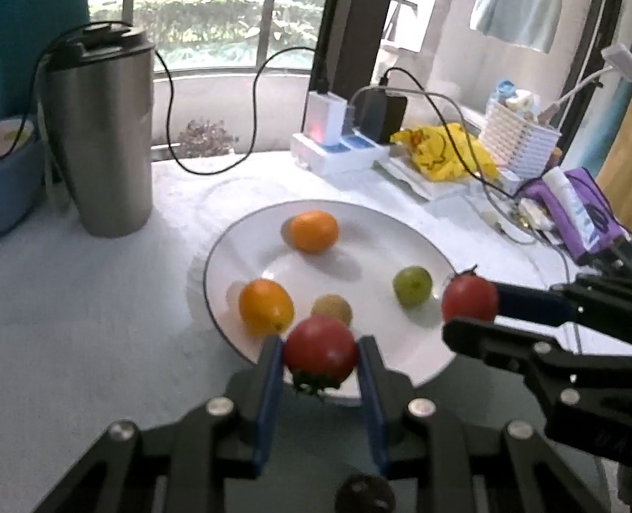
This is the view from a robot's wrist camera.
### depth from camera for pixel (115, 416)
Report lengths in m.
0.142 m

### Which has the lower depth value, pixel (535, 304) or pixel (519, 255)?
Pixel (535, 304)

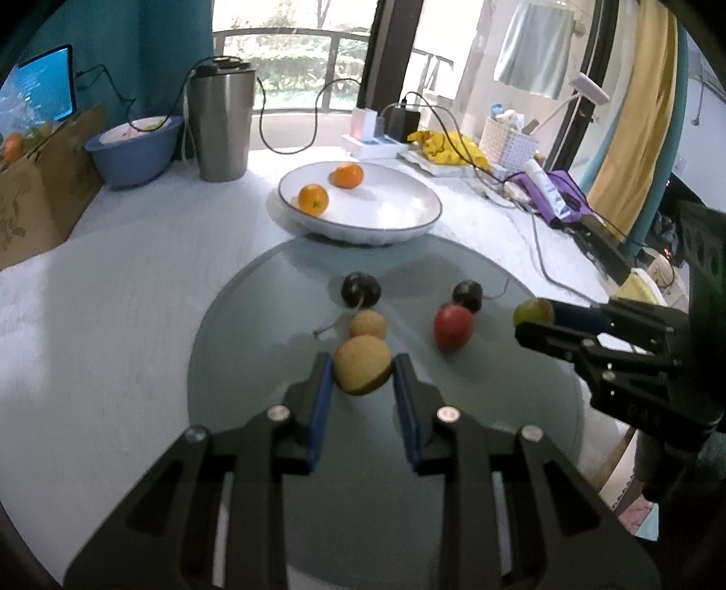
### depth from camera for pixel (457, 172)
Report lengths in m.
0.439 m

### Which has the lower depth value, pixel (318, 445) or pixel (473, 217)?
Pixel (318, 445)

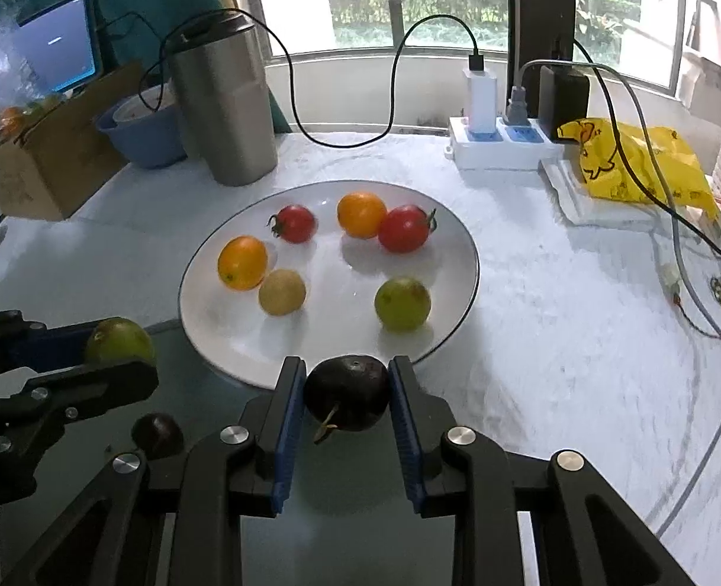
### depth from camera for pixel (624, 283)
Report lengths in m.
0.203 m

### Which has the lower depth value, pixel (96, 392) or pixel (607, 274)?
Pixel (96, 392)

